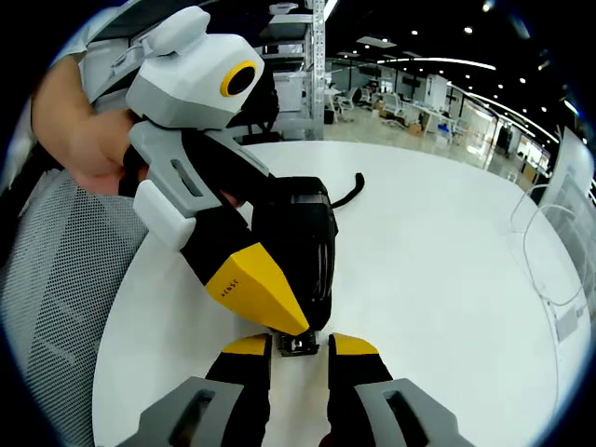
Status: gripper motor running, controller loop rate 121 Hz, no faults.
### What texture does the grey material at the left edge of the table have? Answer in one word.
Mesh

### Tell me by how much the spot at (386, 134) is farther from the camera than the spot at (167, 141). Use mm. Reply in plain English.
Roughly 2927 millimetres farther from the camera.

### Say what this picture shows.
The picture shows a hand-held white, black and yellow device over a white table, close to the tips of your gripper, with an open office in the background.

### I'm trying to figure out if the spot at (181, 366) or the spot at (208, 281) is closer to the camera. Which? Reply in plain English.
The spot at (208, 281), by the look of it.

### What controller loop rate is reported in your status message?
The reported controller loop rate is 121 Hz.

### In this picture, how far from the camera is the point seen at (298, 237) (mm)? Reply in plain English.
Roughly 101 millimetres from the viewpoint.

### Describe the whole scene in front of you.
A hand holds a white, black and yellow gripper-like device over a white table, with its tip near a small black object between your gripper's fingers. Grey mesh material is at the left, and metal shelving stands behind the table. Further back is a large, brightly lit office with desks and chairs.

